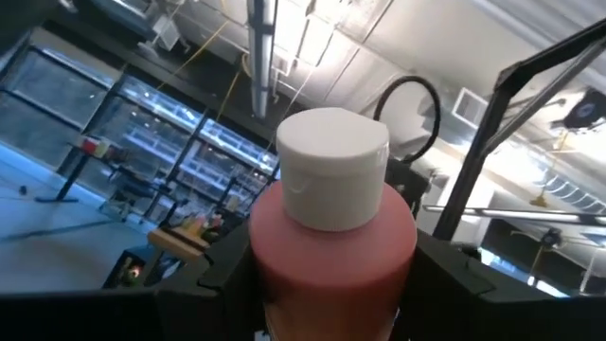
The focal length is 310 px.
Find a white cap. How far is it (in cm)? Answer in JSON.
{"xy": [333, 142], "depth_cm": 6.9}
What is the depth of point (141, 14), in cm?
379.4
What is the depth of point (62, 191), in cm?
382.1
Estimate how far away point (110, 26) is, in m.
4.434
